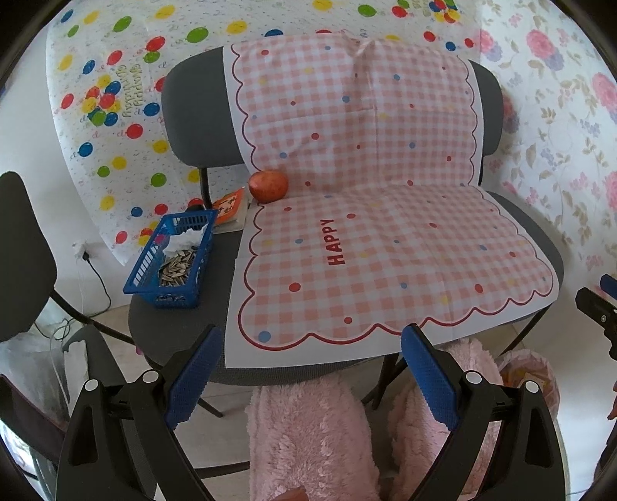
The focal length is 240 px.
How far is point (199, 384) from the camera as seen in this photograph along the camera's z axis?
0.258 feet

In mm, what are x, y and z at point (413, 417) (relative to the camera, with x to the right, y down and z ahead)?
(136, 205, 244)

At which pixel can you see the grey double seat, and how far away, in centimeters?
[173, 335], 26.5 centimeters

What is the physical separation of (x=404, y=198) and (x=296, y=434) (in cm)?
44.0

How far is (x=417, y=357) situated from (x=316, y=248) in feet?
0.888

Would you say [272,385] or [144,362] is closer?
[272,385]

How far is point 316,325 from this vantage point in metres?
0.265

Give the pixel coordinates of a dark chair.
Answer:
[23,262]

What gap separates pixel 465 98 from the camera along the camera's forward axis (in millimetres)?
367

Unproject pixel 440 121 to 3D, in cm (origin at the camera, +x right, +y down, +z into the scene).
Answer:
(29.2, -31.6, 40.7)

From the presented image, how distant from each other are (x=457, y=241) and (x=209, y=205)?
517mm

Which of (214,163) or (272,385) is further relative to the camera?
(214,163)

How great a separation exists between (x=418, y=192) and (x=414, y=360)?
0.466 meters

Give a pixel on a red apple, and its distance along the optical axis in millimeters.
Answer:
(268,186), 446 millimeters

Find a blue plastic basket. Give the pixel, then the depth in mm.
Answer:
(169,258), 324 mm

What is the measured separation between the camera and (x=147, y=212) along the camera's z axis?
59.7 cm

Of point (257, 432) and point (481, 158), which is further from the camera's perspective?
point (481, 158)

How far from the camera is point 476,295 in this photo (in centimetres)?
27.0

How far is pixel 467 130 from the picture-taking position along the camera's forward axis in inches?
16.20

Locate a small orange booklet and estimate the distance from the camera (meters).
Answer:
[229, 208], 0.418 meters

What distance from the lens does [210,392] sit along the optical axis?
64.6cm

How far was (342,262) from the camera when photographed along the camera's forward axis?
0.325m
